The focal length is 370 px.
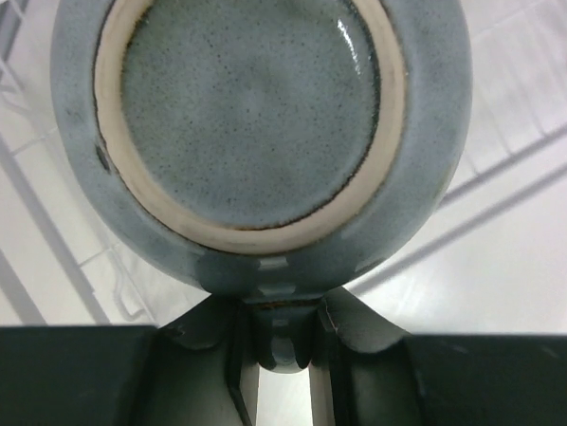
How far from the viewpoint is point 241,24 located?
0.067 meters

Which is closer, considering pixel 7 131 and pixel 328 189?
pixel 328 189

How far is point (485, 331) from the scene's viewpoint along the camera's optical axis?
0.297 metres

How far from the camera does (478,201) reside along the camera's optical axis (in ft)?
0.951

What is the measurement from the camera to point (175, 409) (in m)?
0.038

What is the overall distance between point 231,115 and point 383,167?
31 mm

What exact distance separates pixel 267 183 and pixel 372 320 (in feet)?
0.128

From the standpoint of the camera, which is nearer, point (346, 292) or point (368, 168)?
point (368, 168)

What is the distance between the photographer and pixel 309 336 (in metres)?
0.074

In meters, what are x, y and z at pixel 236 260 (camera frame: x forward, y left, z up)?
(0.079, 0.010, -0.010)

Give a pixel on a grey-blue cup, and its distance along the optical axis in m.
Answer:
[248,111], 0.071 m

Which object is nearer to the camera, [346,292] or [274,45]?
[274,45]

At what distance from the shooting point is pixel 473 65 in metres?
0.282

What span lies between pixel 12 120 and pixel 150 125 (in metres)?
0.278

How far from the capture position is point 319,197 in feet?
0.243

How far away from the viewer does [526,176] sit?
289 mm

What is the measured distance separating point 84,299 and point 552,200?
0.378m

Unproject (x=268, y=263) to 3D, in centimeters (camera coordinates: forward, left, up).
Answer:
(7.9, 0.3, -1.1)
